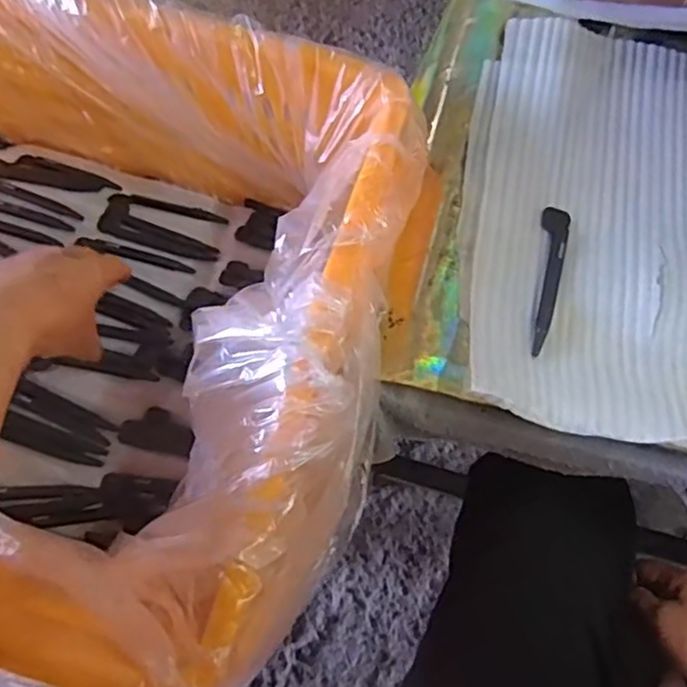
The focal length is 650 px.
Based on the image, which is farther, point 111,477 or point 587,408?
point 111,477

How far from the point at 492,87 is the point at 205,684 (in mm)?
365

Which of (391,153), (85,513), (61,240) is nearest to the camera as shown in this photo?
(391,153)

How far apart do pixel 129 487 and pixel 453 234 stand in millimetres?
289

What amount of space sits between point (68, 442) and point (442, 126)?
340 millimetres

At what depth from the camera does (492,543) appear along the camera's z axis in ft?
1.42

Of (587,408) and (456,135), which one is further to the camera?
(456,135)

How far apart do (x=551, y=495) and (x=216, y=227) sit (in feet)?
1.09

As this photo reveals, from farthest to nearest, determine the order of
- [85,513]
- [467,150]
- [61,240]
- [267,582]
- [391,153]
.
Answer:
[61,240] > [85,513] > [467,150] > [391,153] > [267,582]

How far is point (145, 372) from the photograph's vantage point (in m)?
0.49

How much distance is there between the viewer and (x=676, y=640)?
42.8cm

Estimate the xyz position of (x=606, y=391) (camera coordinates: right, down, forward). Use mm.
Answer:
(138, 25, 329)

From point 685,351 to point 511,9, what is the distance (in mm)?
266

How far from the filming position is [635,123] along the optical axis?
0.40 meters

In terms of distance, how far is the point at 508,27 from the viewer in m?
0.42

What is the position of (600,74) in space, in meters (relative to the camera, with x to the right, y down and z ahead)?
(0.169, -0.177, 0.404)

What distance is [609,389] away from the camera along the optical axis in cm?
33.0

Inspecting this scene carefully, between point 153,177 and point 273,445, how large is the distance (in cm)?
34.9

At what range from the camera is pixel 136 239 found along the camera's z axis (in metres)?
0.53

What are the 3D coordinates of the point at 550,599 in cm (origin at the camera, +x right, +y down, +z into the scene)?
(13.4, 16.5, 41.7)

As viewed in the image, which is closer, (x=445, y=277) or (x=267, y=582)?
(x=267, y=582)

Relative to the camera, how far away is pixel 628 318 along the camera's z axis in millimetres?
349

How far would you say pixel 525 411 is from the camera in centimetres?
32.2
